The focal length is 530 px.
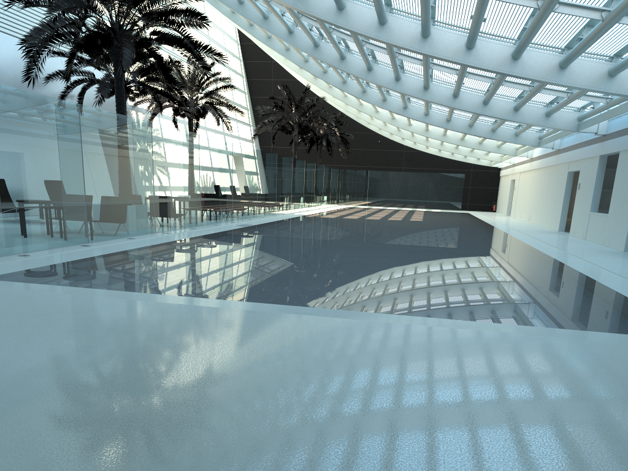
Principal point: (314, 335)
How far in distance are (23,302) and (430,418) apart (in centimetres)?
458

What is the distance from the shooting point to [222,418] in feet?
10.1

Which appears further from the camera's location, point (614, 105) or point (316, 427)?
point (614, 105)

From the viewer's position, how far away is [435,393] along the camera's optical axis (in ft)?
11.9

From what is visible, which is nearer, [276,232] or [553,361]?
[553,361]

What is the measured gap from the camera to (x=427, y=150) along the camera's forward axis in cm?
4006

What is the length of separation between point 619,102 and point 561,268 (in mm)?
5611

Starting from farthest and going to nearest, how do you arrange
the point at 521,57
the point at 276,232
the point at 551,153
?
1. the point at 551,153
2. the point at 276,232
3. the point at 521,57

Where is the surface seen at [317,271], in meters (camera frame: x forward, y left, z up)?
(8.83, -0.06, 1.04)

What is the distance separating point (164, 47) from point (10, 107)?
23270 mm

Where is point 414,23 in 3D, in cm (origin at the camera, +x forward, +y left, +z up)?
(1122, -210, 654)

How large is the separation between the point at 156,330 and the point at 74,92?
64.9 ft

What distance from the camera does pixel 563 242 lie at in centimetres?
1609

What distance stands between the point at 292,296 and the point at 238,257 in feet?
11.9

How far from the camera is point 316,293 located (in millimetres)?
7053

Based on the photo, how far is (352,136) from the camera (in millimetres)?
38609

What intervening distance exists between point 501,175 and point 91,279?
3727 cm

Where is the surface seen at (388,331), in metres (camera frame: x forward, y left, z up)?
(5.14, -0.72, 0.03)

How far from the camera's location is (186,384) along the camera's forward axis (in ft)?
11.7

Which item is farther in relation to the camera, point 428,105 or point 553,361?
point 428,105

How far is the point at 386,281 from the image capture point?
8174 millimetres

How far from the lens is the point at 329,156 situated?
134ft

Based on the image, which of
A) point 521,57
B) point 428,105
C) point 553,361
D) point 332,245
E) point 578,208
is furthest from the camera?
point 428,105
